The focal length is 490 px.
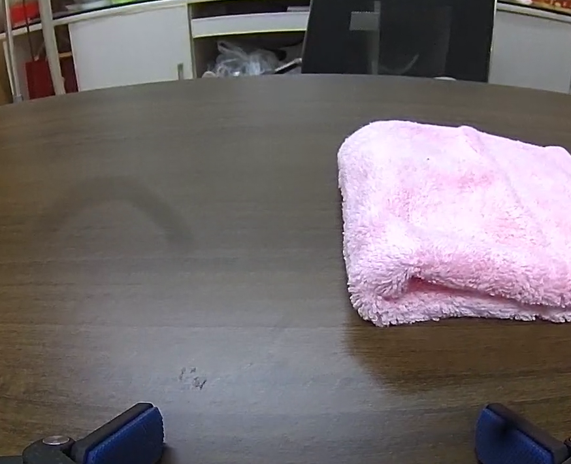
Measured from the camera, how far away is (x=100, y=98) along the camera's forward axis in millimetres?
525

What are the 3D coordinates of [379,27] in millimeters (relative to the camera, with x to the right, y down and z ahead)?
(211, -484, 1060)

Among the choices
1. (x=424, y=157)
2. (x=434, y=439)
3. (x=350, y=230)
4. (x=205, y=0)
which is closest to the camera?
(x=434, y=439)

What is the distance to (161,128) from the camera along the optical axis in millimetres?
404

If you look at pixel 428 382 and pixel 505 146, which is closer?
pixel 428 382

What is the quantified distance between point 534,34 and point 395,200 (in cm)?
150.8

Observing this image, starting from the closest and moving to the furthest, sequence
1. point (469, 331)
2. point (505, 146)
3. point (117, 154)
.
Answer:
point (469, 331) → point (505, 146) → point (117, 154)

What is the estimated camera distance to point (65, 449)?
0.093 meters

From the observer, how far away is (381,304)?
0.181m

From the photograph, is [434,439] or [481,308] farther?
[481,308]

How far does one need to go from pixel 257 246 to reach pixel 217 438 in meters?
0.111

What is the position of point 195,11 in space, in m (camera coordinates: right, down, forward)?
(-0.294, -0.709, 1.430)

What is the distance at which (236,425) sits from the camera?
14.8 cm

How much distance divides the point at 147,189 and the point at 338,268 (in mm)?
145

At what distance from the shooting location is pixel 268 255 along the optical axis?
0.231 meters

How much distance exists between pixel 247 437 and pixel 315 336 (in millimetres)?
52

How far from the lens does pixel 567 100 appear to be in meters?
0.500

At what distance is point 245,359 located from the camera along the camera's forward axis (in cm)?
17.4

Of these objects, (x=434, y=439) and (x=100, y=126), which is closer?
(x=434, y=439)

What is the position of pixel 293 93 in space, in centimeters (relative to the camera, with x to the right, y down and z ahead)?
(0.7, -13.9, 47.6)

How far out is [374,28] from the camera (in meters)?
1.068

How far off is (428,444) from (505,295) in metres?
0.069

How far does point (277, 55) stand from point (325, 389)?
158.2 cm
